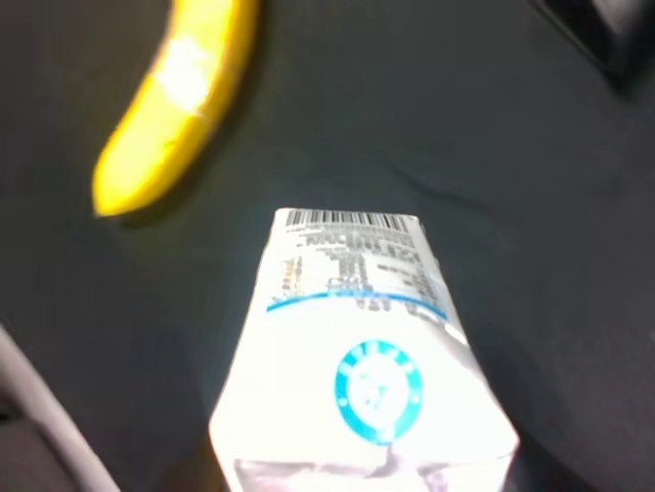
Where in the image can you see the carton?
(358, 359)

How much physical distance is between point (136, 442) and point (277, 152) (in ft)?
0.595

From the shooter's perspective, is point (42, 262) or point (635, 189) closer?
point (635, 189)

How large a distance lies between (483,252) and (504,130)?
0.059 metres

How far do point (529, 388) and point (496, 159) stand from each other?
113 mm

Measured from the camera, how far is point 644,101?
0.922 ft

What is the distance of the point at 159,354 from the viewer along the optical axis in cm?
34.3

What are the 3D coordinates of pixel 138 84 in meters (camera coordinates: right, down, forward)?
(-0.099, -0.088, 0.330)

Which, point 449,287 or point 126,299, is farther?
point 126,299

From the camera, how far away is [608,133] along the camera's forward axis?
28.6cm

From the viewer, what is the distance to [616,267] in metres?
0.290

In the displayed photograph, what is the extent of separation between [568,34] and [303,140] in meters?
0.132

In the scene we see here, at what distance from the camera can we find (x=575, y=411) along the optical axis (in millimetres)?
300

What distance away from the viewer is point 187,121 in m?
0.309

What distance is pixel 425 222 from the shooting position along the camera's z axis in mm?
307

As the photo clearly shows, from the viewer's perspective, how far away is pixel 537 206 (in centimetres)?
29.5

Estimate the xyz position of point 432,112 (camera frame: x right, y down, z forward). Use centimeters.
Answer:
(5.2, -6.7, 30.1)
